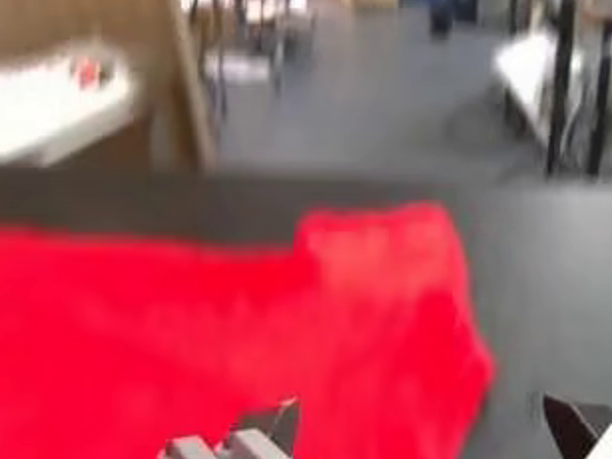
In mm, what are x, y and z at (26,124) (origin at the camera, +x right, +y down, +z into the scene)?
(-436, -164, 1111)

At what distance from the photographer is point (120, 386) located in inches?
17.47

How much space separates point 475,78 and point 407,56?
0.885 metres

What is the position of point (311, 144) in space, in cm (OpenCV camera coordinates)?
(4.2, -43.9, 347.9)

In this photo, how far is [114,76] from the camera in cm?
129.8

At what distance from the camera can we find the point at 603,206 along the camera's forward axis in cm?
63.6

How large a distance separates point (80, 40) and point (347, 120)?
89.91 inches

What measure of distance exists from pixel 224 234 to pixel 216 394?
0.824 ft

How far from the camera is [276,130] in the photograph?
372.2cm

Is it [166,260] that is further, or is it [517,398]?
[166,260]

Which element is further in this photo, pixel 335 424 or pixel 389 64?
pixel 389 64

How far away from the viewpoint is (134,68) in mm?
1353

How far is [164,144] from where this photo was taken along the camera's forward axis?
148.3 centimetres

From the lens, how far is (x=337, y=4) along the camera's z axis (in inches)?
267.54

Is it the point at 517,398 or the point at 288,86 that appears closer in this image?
the point at 517,398

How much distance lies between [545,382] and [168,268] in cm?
32.4

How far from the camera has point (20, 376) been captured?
46.5cm

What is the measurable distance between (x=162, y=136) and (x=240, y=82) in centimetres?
327.1

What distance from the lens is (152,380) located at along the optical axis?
0.446m

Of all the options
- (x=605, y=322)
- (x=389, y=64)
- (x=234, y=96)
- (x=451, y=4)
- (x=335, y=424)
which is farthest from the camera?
(x=451, y=4)

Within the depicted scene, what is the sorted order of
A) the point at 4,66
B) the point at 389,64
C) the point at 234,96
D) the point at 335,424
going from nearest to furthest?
the point at 335,424 < the point at 4,66 < the point at 234,96 < the point at 389,64

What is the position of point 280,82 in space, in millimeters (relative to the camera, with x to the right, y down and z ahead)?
(-161, -997, 4600)

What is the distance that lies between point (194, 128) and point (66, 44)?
1.795ft
